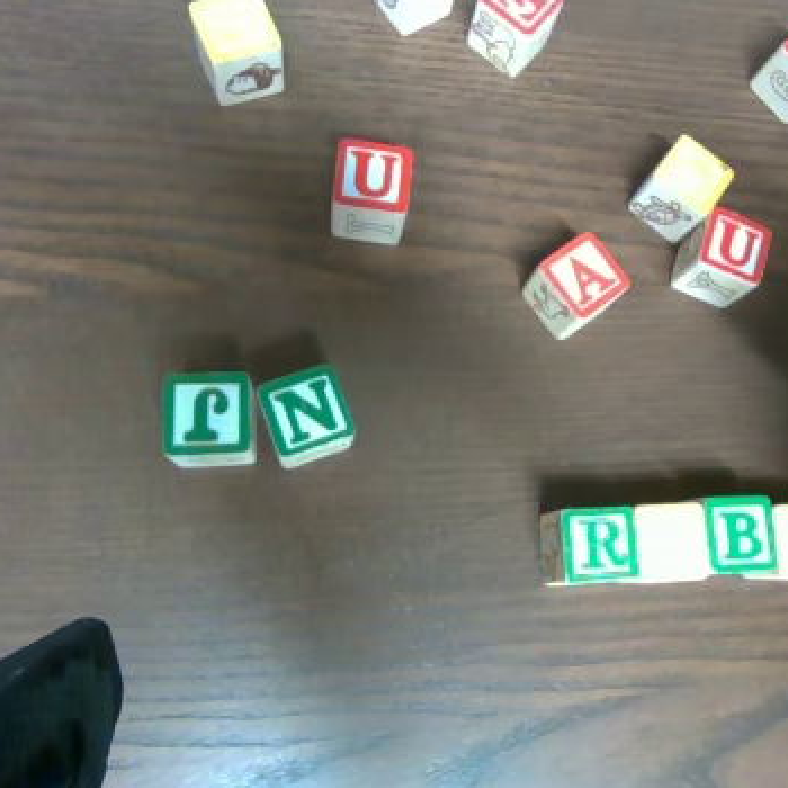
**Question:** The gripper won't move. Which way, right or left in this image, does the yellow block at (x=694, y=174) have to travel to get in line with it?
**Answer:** left

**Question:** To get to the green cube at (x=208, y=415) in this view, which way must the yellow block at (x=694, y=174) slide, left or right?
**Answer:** left

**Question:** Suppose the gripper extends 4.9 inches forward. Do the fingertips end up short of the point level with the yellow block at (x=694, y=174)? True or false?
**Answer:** true

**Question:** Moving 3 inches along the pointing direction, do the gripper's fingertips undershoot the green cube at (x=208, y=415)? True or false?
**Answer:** true

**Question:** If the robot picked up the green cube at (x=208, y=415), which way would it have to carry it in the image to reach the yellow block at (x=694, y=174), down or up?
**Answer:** up

